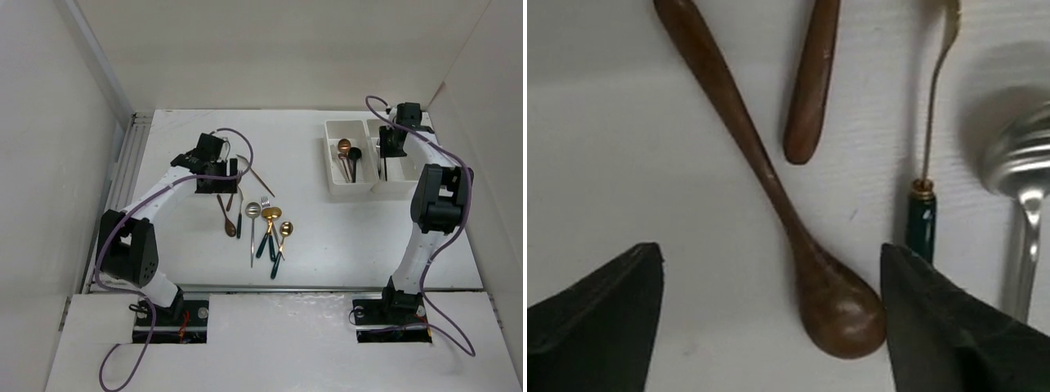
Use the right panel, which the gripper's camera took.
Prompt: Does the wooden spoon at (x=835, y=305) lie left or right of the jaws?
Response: right

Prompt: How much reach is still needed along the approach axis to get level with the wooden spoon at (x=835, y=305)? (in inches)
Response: 1.2

